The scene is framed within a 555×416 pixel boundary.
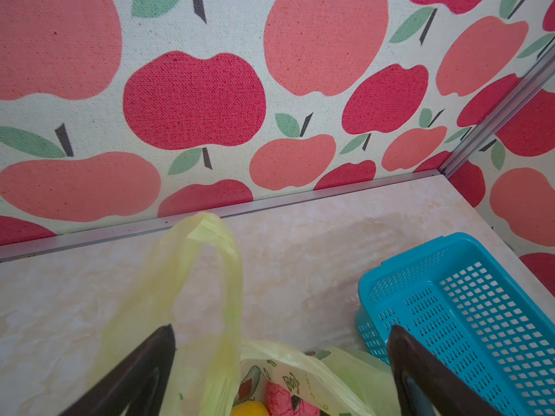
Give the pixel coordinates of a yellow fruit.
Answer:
(249, 408)

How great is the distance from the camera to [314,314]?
379mm

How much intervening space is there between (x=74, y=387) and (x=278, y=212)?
0.365m

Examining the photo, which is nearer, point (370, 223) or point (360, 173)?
point (370, 223)

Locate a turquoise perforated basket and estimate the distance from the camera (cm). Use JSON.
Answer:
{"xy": [457, 248], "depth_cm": 40.2}

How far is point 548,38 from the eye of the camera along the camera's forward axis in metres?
0.449

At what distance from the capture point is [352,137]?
1.560ft

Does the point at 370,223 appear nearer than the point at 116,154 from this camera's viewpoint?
No

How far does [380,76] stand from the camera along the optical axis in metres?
0.386

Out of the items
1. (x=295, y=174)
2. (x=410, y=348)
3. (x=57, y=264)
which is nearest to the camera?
(x=410, y=348)

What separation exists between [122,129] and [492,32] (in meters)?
0.616

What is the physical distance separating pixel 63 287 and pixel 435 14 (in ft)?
2.147

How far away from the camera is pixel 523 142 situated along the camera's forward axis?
0.547 m

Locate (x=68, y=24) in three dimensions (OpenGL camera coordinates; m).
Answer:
(-0.193, 0.159, -0.215)

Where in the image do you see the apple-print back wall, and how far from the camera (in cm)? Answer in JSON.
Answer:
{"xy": [186, 101], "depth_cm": 30.5}

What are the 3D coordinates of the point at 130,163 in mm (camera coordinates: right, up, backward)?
(-215, 61, -342)

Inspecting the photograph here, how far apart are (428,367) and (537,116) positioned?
2.447ft

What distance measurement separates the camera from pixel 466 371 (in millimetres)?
372

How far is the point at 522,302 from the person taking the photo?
348 millimetres

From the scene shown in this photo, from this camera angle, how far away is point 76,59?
0.235m
